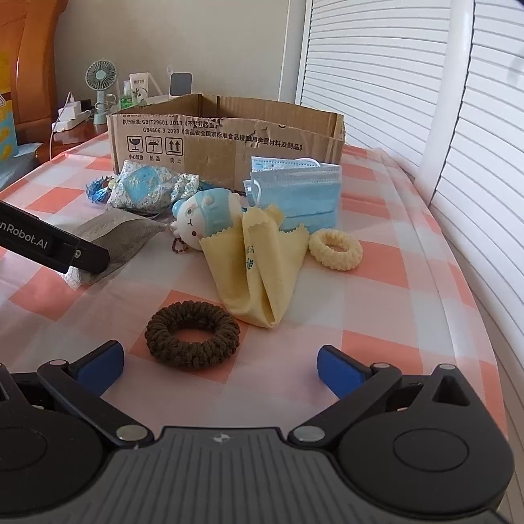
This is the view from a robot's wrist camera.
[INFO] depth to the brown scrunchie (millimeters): 165
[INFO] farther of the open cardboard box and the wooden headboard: wooden headboard
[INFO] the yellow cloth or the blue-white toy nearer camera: yellow cloth
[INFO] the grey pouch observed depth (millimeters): 210
